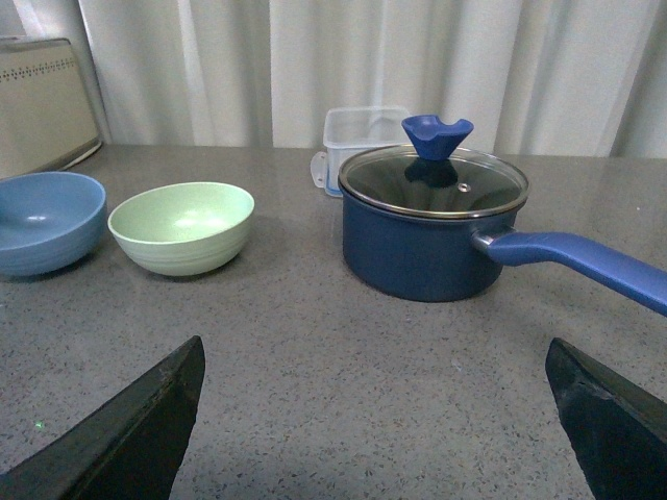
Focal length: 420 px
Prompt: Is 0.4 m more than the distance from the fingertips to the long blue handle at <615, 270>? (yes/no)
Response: yes

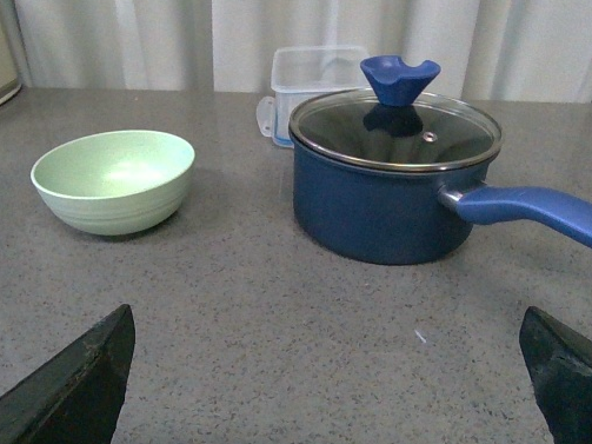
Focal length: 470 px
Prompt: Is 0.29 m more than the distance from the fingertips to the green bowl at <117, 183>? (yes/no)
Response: no

